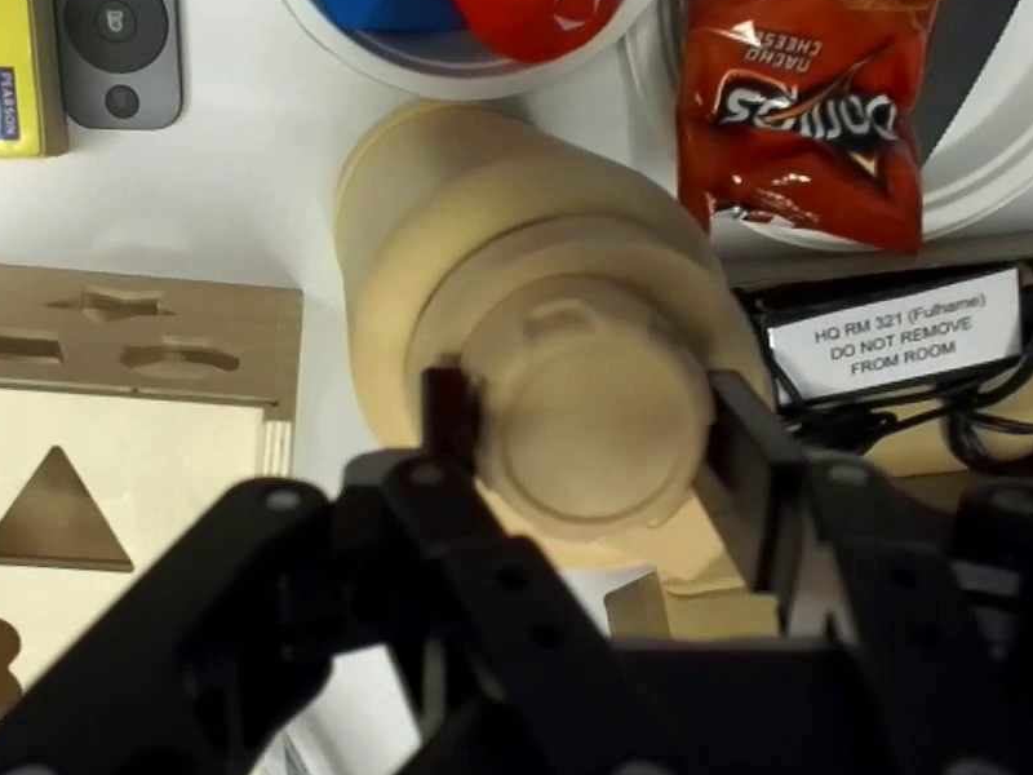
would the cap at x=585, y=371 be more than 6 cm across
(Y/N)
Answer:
N
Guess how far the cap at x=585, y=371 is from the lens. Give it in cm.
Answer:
roughly 14.7 cm
